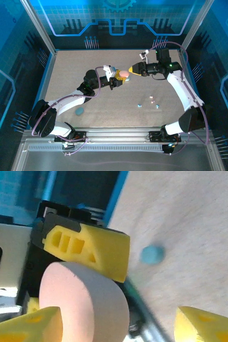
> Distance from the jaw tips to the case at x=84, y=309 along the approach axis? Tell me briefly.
0.8 cm ahead.
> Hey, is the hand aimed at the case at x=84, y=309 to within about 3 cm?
Yes
